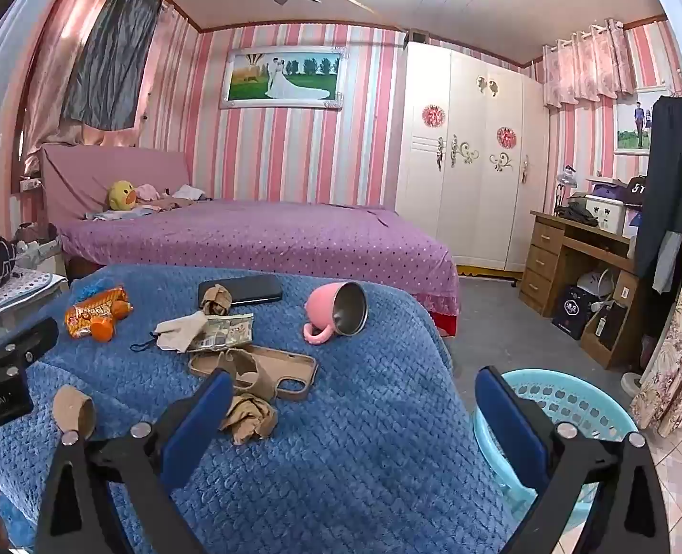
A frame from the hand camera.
The distance between the lens and the spot at pixel (485,348) is 1.37 m.
The picture puts the spot at pixel (489,377) at a depth of 0.09 m.
By my estimate, the spot at pixel (243,40) is 2.41 m from the camera.
